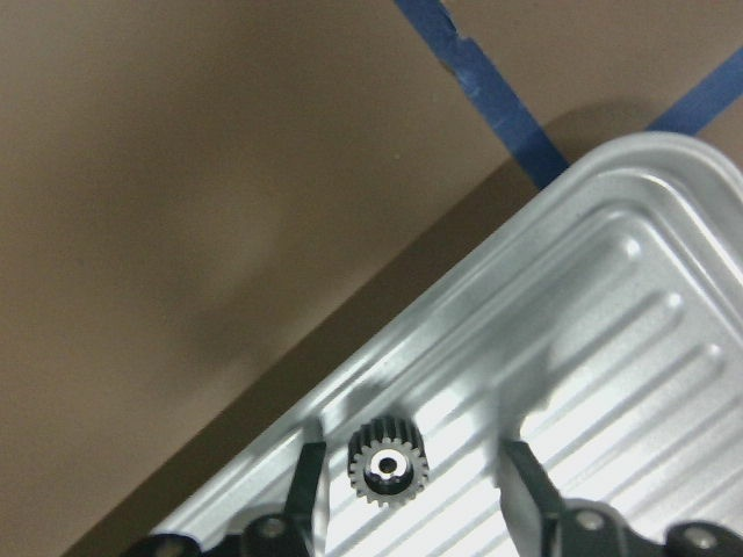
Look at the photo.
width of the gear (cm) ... 2.0
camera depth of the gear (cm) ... 14.3
